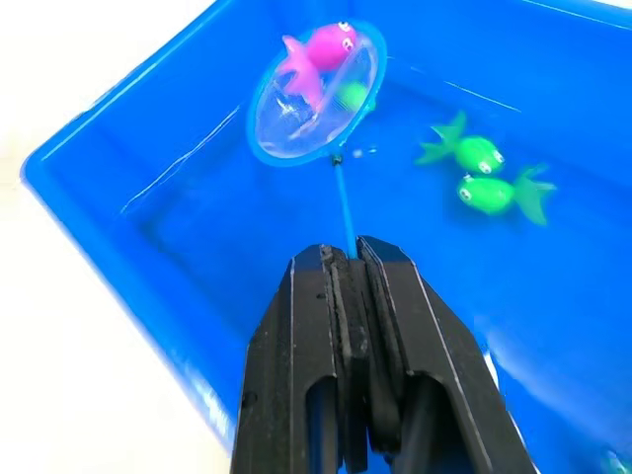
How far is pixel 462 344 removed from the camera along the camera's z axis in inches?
2.37

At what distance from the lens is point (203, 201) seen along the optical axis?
220 millimetres

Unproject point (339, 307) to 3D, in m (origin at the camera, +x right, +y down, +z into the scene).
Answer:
(0.004, 0.013, 0.067)

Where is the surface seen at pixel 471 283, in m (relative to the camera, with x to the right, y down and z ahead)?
(0.069, 0.022, 0.172)

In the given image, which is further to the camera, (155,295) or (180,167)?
(180,167)

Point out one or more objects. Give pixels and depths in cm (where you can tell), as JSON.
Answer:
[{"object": "net", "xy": [314, 94]}, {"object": "pink fish", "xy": [319, 57], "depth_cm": 18.1}]

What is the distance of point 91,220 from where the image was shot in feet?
0.538

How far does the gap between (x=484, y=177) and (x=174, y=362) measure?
0.159 m

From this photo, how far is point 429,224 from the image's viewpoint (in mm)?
186

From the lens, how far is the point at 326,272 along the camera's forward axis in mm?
74

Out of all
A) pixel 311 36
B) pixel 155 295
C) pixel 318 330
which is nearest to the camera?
pixel 318 330

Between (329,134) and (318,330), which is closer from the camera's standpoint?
(318,330)

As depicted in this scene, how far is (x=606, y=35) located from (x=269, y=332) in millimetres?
175

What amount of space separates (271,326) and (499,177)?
0.535 ft

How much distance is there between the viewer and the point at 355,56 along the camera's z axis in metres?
0.169

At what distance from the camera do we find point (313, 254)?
0.269 feet

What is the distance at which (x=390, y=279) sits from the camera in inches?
2.76
